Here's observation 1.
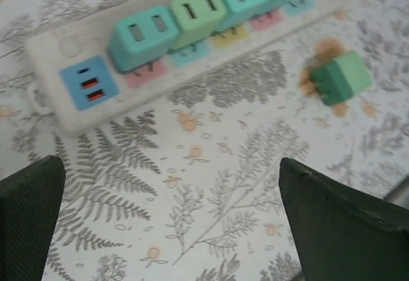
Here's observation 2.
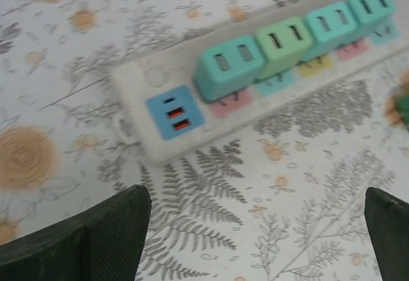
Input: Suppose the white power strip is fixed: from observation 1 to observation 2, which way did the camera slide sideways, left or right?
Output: left
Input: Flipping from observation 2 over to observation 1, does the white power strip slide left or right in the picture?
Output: left
